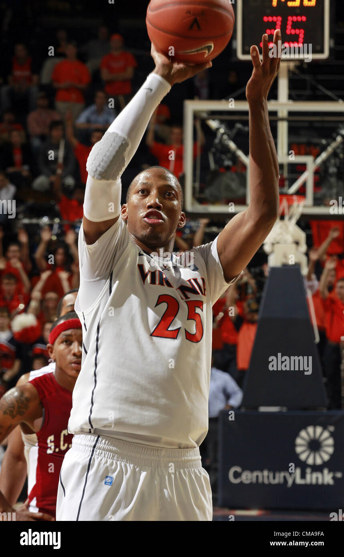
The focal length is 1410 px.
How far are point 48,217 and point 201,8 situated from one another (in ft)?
39.3

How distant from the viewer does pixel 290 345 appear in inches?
459

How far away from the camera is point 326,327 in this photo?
15211mm

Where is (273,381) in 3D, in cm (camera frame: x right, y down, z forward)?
(83, 85, 1156)

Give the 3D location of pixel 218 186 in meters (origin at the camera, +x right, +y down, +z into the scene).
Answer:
(0.46, -0.91, 13.91)

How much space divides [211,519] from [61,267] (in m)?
11.7

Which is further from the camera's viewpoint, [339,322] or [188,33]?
[339,322]

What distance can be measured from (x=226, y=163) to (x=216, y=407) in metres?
2.46

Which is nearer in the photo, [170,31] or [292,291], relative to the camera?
[170,31]

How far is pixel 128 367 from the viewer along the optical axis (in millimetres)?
4586

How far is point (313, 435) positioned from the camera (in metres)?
11.2

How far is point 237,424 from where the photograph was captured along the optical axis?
11336mm

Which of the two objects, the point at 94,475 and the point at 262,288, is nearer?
the point at 94,475

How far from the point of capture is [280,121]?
13750 mm

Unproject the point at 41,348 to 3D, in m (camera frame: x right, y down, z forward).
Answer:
(-1.29, 0.70, 13.99)

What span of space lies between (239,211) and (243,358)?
1744mm

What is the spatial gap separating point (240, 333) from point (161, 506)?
32.8 feet

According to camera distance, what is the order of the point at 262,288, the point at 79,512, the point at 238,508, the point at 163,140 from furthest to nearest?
1. the point at 163,140
2. the point at 262,288
3. the point at 238,508
4. the point at 79,512

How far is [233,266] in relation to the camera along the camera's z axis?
514cm

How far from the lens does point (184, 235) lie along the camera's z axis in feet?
54.3

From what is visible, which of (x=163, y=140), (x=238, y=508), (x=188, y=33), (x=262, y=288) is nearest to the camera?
(x=188, y=33)

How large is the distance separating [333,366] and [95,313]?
10156 millimetres

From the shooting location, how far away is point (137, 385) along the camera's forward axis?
4.54 meters
